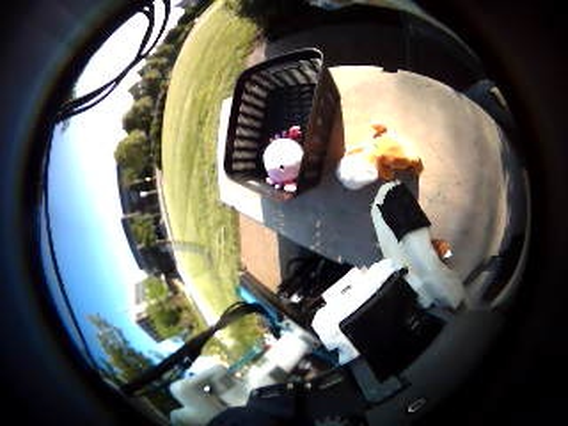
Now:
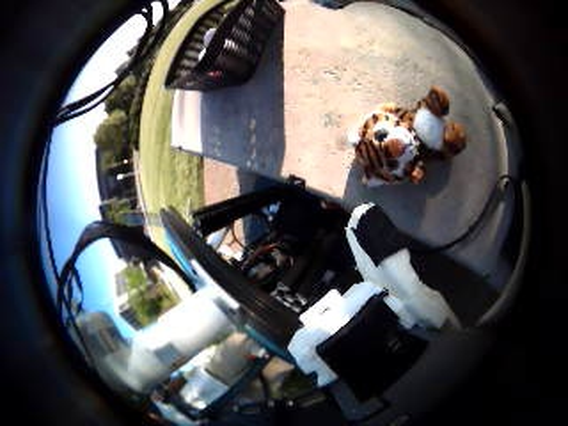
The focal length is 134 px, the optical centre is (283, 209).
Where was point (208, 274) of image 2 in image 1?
[300, 327]
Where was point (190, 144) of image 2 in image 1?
[248, 211]
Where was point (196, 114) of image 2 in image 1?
hidden
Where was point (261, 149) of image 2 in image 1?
[324, 243]
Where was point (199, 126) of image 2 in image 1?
[259, 202]
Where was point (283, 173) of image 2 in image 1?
[339, 260]
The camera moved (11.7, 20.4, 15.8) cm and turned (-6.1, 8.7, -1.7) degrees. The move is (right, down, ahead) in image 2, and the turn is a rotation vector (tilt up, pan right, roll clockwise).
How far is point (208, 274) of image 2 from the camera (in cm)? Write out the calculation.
In image 1: (300, 327)
Lens distortion: too large to triangulate
Estimated depth ≈ 19.5 cm
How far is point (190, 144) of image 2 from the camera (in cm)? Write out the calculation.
In image 1: (248, 211)
Lens distortion: too large to triangulate
Estimated depth ≈ 44.9 cm
